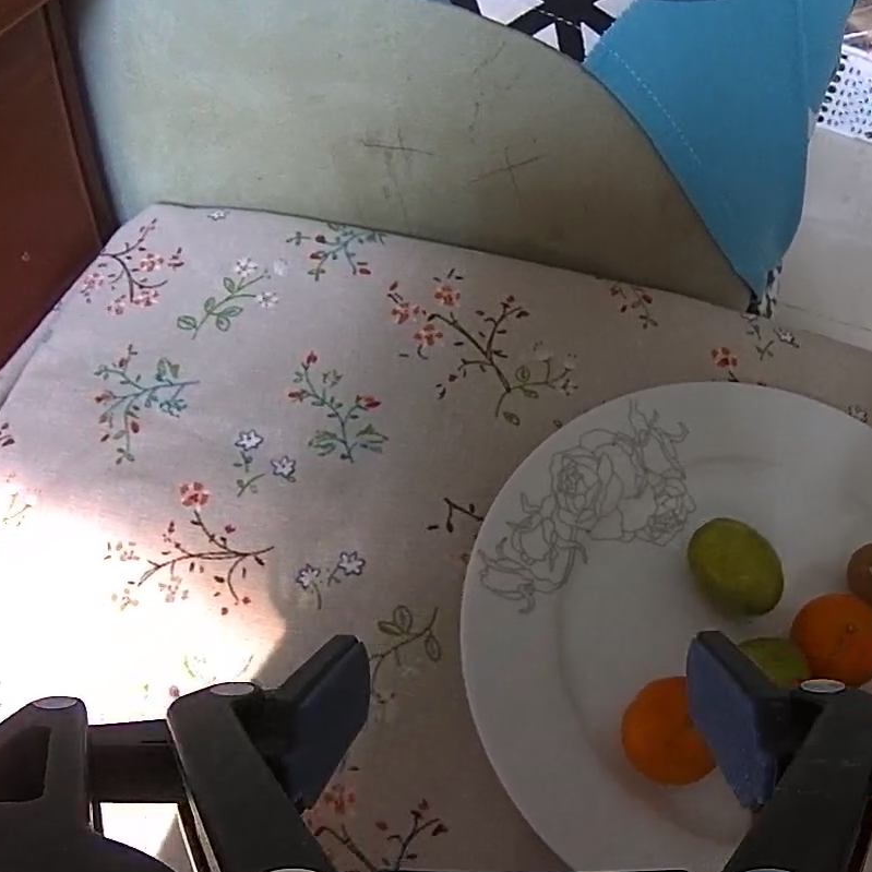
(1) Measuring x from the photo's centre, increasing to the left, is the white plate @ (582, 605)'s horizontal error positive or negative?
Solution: Negative
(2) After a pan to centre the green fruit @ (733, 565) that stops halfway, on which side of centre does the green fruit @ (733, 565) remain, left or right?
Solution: Right
